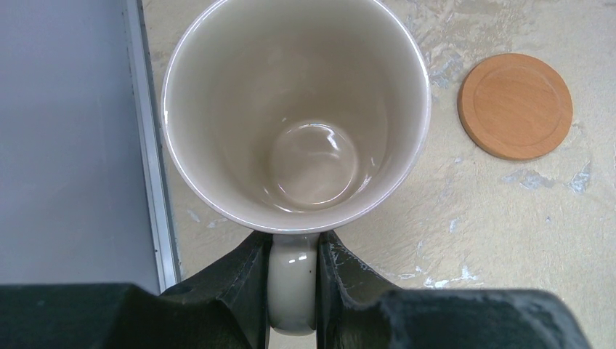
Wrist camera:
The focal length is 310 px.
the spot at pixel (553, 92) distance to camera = 0.251 m
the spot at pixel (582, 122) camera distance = 0.254 m
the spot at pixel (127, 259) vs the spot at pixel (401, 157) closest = the spot at pixel (401, 157)
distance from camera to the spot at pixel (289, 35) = 0.137 m
